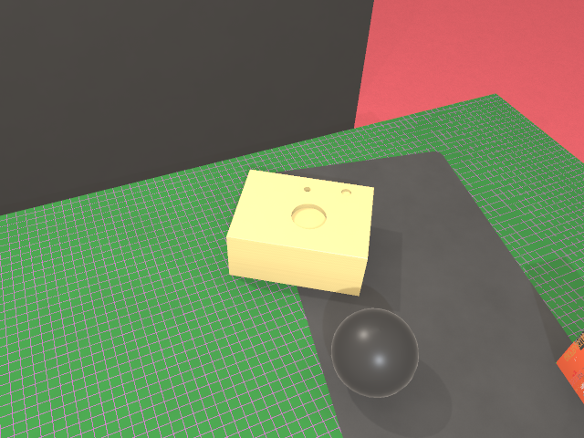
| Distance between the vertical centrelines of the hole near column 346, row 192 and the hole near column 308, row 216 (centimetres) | 4.9 centimetres |
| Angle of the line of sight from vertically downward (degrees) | 44 degrees |
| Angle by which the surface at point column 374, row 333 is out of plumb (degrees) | 80 degrees |
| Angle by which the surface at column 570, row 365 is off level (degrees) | 90 degrees |
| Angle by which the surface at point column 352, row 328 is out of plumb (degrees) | 52 degrees |
